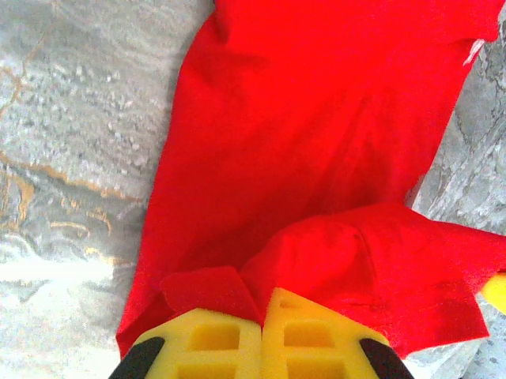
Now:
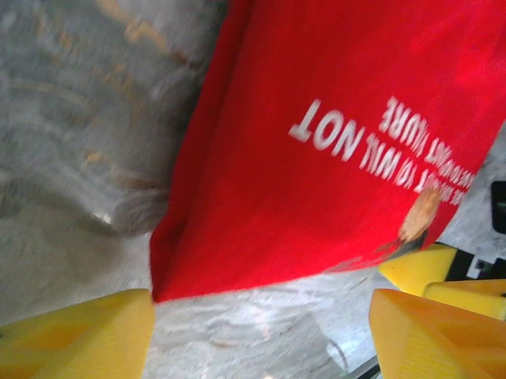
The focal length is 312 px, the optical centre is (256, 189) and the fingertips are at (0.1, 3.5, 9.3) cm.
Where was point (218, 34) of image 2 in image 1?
[151, 183]
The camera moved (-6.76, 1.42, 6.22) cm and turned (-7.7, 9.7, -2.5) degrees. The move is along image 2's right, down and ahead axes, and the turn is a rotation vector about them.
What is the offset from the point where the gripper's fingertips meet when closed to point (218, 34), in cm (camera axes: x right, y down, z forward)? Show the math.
In image 1: (151, 183)
Lens distortion: small
Without the rotation = (151, 183) rotated by (7.7, -9.7, 2.5) degrees = (87, 132)
Shift in x = 87 - 218 = -131 px
Pixels from centre = 87 - 256 = -169 px
Depth = (focal length * move right - pixels from centre * move ahead) / shift = (312 * (-6.76) - (-169) * 6.22) / (-131) = (-2109.12 - (-1051.18)) / (-131) = -1057.94 / (-131) = 8.1 cm
Right of the camera = (x - centre x) * depth / focal length = (218 - 256) * 8.1 / 312 = -1.0 cm
Down from the camera = (y - centre y) * depth / focal length = (34 - 189) * 8.1 / 312 = -4.0 cm
From the fingertips = (right, down, depth) - fingertips = (-1.0, -4.0, 8.1) - (0.1, 3.5, 9.3) = (-1.1, -7.5, -1.2) cm
Is that point where the fingertips would close? no
